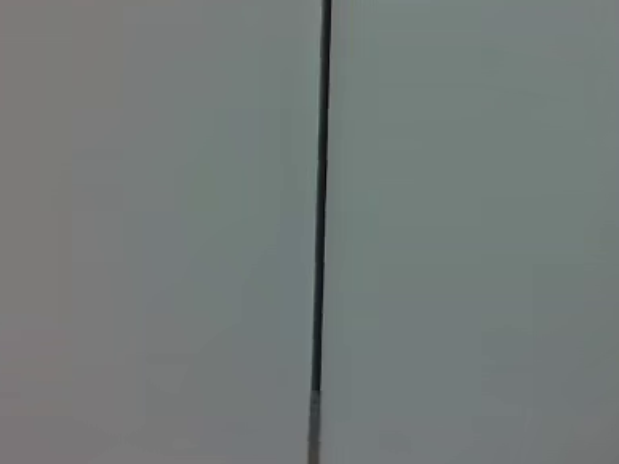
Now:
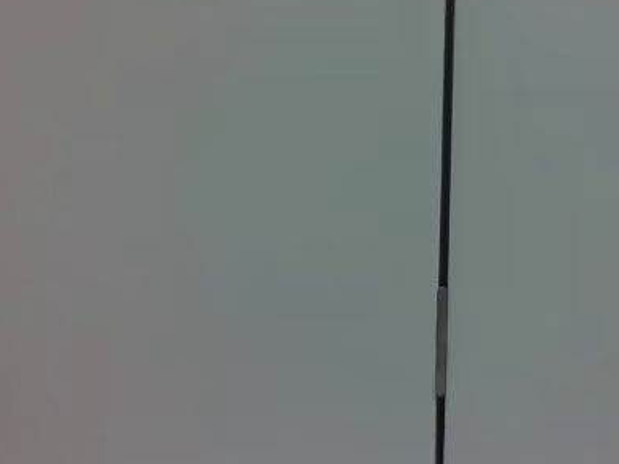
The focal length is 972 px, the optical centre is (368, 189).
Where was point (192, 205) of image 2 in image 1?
[72, 311]
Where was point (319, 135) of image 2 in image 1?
[199, 242]
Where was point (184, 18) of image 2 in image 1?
[71, 129]
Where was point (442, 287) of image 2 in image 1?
[315, 392]
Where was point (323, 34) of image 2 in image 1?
[206, 147]
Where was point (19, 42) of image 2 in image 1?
out of view
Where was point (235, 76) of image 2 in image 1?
[119, 185]
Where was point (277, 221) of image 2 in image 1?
[157, 326]
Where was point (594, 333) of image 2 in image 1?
[461, 435]
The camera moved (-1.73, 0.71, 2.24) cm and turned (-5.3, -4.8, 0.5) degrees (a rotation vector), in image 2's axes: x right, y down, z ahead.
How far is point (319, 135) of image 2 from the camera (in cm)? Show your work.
Match in image 1: (199, 242)
Lens distortion: small
With the camera's turn undone = (199, 242) rotated by (5.3, 4.8, -0.5) degrees = (282, 153)
Parallax in x = 282 - 319 = -37 px
Pixels from centre = 282 - 368 = -86 px
Depth = (focal length × move right - pixels from centre × move ahead) / parallax = (972 × (-1.73) - (-86) × 2.24) / (-37) = (-1681.56 - (-192.64)) / (-37) = -1488.92 / (-37) = 40.2 cm
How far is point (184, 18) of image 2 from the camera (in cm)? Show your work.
Match in image 1: (71, 129)
Lens distortion: small
With the camera's turn undone = (71, 129) rotated by (5.3, 4.8, -0.5) degrees = (155, 42)
Parallax in x = 155 - 184 = -29 px
Pixels from centre = 155 - 368 = -213 px
Depth = (focal length × move right - pixels from centre × move ahead) / parallax = (972 × (-1.73) - (-213) × 2.24) / (-29) = (-1681.56 - (-477.12)) / (-29) = -1204.44 / (-29) = 41.5 cm
